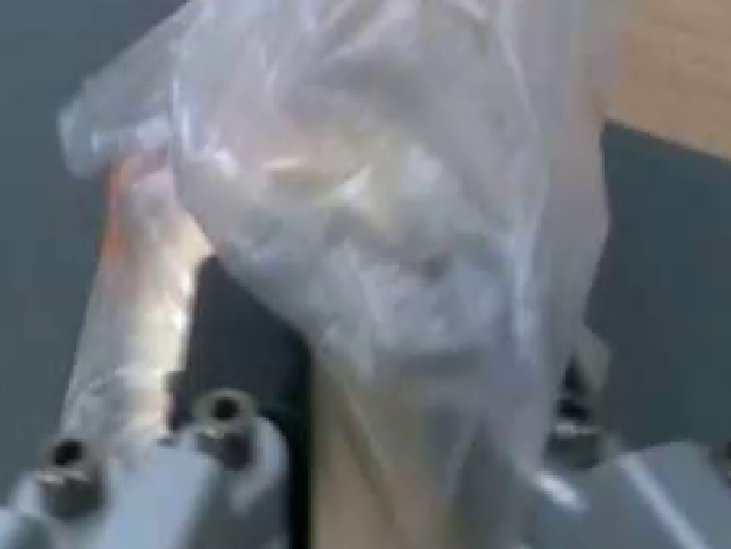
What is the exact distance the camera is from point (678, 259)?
19.4 cm

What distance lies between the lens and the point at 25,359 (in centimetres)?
16.8

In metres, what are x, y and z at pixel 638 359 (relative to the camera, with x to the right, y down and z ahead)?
(0.059, 0.014, 0.180)

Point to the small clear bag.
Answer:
(412, 105)

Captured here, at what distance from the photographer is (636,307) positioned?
0.186m

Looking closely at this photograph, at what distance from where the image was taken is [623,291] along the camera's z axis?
188 mm

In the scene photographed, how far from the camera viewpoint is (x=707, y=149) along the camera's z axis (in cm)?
21.4

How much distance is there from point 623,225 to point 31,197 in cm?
14.6

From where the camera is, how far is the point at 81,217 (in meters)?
0.188

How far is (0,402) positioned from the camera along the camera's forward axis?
16.2 centimetres

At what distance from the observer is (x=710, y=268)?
19.4 centimetres

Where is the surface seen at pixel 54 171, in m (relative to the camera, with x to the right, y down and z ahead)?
(-0.080, -0.020, 0.195)
